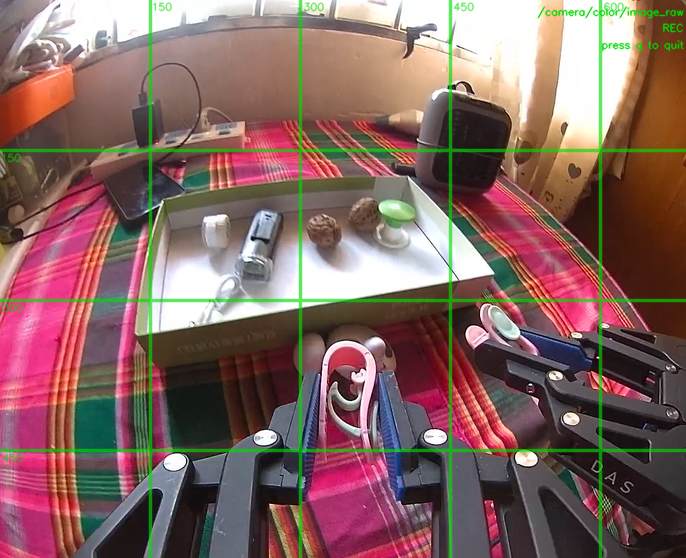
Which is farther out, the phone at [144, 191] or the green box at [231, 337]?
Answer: The phone is deeper.
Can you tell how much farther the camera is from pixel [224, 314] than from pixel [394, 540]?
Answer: Around 85 millimetres deeper.
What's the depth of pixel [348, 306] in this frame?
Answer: It's roughly 171 millimetres from the lens.
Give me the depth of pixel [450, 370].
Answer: Depth: 184 millimetres.
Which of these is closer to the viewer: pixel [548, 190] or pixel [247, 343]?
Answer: Pixel [247, 343] is closer to the camera.
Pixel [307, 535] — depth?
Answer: Somewhere near 106 millimetres.
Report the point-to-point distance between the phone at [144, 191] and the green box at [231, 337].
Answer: About 250 millimetres, straight-line.
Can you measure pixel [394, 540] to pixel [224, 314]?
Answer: I get 173 millimetres.
